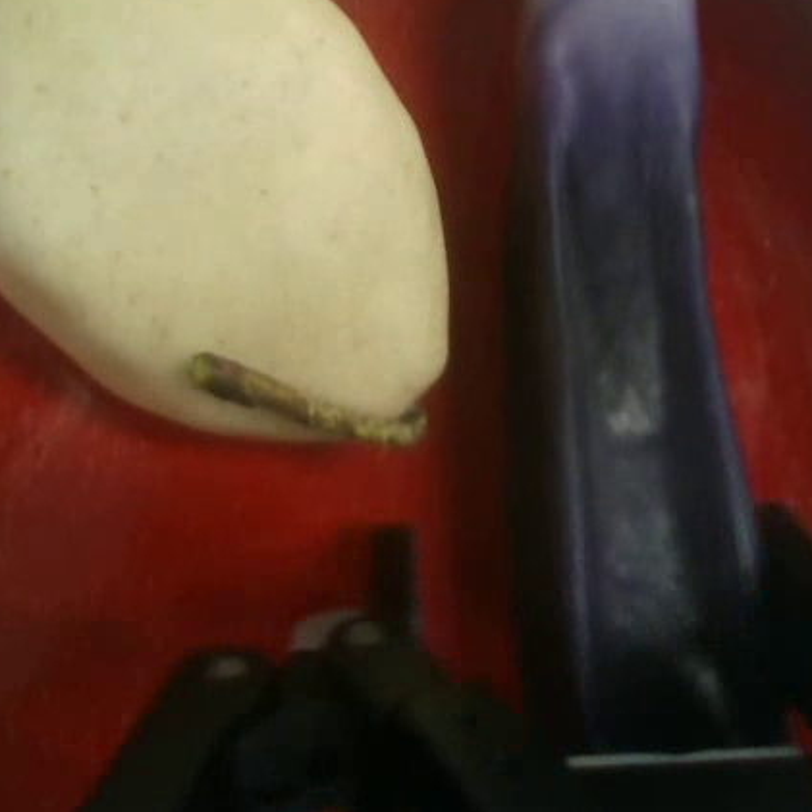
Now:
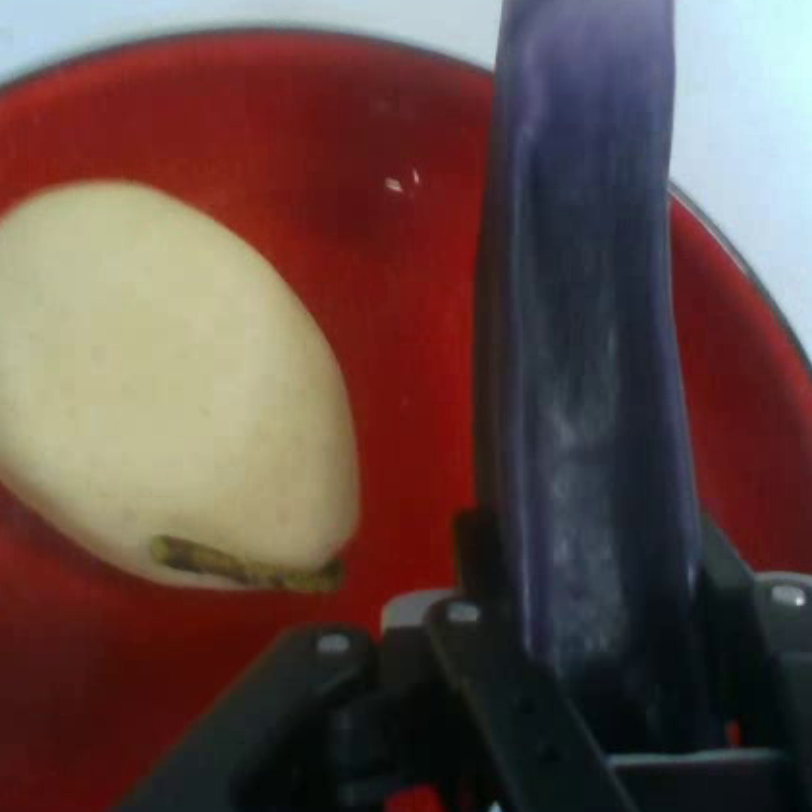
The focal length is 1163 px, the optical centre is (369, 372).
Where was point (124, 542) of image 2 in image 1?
[155, 366]
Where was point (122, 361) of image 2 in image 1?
[155, 129]
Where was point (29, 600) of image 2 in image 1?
[40, 452]
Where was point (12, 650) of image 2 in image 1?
[18, 510]
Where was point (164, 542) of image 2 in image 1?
[207, 362]
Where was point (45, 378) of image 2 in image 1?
[56, 148]
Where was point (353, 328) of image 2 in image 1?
[435, 141]
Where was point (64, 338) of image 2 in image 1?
[81, 96]
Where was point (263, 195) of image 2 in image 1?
out of view
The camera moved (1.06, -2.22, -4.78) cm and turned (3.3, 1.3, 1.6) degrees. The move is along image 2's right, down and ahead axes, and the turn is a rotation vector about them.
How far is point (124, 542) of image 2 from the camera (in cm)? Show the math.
Same point in image 1: (155, 366)
Lens distortion: small
Corrected for the turn = (155, 366) rotated by (-3.3, -1.3, -1.6) degrees = (128, 440)
Disparity in y = 440 − 542 = -102 px
Pixels from centre = 440 − 372 = 68 px
Depth = (focal length × move down − pixels from centre × move ahead) / disparity = (1163 × (-2.22) − 68 × (-4.78)) / (-102) = (-2581.86 − (-325.04)) / (-102) = -2256.82 / (-102) = 22.1 cm
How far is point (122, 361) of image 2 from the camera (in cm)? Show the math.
Same point in image 1: (155, 129)
Lens distortion: small
Corrected for the turn = (155, 129) rotated by (-3.3, -1.3, -1.6) degrees = (124, 204)
Disparity in y = 204 − 361 = -157 px
Pixels from centre = 204 − 372 = -168 px
Depth = (focal length × move down − pixels from centre × move ahead) / disparity = (1163 × (-2.22) − (-168) × (-4.78)) / (-157) = (-2581.86 − 803.04) / (-157) = -3384.9 / (-157) = 21.6 cm
